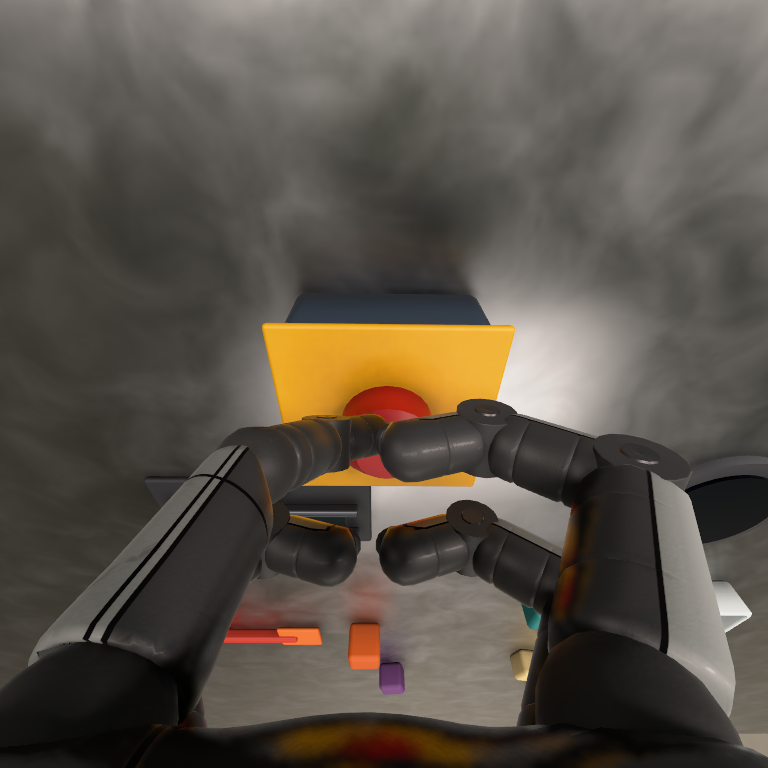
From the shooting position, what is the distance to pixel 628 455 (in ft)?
0.239

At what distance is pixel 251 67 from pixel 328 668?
0.738 m

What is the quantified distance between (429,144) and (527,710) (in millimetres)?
184

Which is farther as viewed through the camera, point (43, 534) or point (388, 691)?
point (388, 691)

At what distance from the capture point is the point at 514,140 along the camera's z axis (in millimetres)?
148

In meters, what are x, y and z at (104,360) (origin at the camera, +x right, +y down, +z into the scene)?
(-0.171, -0.014, 0.214)

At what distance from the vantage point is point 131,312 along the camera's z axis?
0.639 feet

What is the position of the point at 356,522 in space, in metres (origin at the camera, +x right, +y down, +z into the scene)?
(-0.024, 0.123, 0.310)

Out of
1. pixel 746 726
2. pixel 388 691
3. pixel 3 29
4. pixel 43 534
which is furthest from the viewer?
pixel 746 726

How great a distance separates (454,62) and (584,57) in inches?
1.94

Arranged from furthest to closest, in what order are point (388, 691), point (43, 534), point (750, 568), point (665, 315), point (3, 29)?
point (388, 691) > point (750, 568) > point (43, 534) > point (665, 315) > point (3, 29)

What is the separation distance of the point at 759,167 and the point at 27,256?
34.8 centimetres

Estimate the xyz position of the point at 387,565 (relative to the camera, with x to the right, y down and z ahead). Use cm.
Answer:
(0.1, 5.1, 9.9)

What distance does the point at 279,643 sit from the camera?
1.657 ft

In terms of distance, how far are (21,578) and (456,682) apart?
0.664 meters

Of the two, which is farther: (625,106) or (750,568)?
(750,568)

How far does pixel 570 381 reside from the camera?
0.225 m

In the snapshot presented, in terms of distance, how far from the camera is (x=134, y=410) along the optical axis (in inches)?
9.37

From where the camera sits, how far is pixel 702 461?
0.272 m

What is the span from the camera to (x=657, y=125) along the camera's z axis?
0.477 ft

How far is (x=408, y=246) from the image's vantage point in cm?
17.4

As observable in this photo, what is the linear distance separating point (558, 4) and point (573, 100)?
3.0cm

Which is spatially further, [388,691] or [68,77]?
[388,691]
